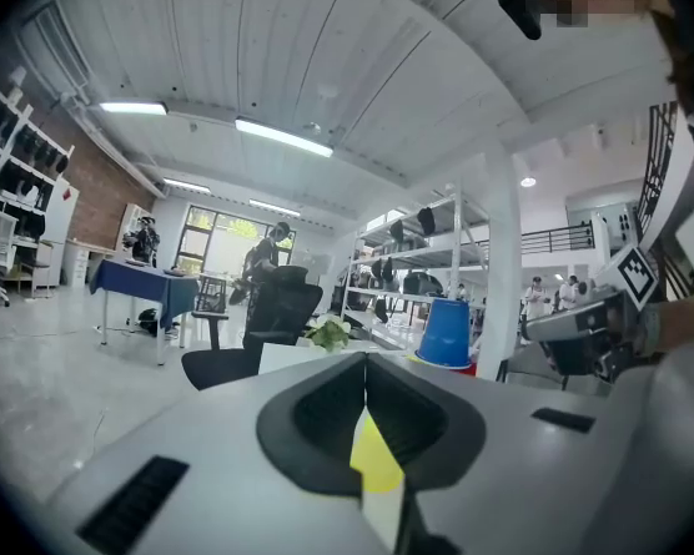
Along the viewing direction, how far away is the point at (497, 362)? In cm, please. 118.0 cm
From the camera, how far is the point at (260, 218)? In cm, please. 470.0 cm
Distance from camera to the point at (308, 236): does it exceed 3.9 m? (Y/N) Y
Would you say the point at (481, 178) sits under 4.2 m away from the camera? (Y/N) Y
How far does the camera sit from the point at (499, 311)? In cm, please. 125.1 cm
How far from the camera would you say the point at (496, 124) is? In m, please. 1.300 m
